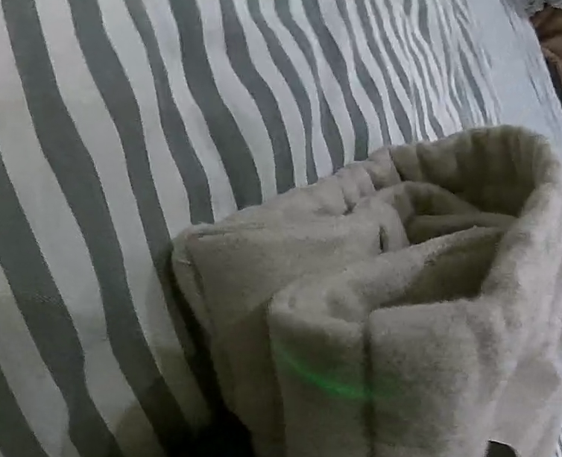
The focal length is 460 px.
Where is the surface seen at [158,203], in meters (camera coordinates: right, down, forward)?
(-0.028, -0.006, 0.103)

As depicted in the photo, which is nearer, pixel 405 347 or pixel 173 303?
pixel 405 347

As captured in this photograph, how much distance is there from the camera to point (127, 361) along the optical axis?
0.302ft

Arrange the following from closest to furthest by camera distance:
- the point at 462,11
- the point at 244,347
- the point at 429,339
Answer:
the point at 429,339
the point at 244,347
the point at 462,11

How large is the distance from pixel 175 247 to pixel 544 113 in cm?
76.0

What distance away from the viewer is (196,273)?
0.329ft

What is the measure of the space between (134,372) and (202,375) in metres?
0.018

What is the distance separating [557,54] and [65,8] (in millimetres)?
3679

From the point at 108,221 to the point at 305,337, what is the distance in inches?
1.92

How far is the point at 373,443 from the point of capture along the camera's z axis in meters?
0.076

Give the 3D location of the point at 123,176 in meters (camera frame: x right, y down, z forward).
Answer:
(-0.035, -0.012, 0.098)

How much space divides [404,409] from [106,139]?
0.271 feet

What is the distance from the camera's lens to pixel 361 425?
76 mm

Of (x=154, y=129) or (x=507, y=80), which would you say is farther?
(x=507, y=80)

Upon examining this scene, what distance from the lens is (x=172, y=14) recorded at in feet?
0.381

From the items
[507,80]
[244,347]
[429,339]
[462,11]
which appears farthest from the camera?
[507,80]

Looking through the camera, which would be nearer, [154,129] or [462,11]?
[154,129]

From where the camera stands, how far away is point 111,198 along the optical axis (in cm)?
9.5

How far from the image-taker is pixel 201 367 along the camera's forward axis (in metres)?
0.105

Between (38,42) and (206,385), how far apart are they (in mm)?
90

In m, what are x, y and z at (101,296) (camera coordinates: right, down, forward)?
(-0.038, 0.013, 0.090)

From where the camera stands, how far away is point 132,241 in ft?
0.320

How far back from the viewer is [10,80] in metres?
0.082
